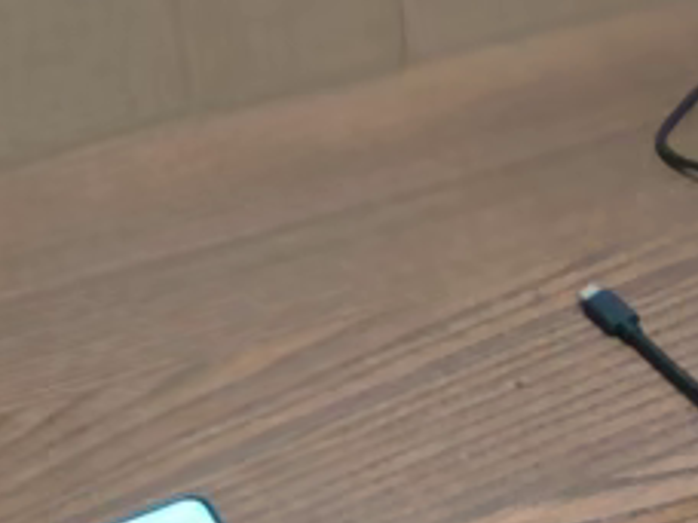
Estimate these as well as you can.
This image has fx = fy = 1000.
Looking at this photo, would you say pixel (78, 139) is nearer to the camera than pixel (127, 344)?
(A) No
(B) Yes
A
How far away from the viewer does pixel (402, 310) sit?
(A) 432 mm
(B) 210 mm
A
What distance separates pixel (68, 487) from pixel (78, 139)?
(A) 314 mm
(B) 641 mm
A
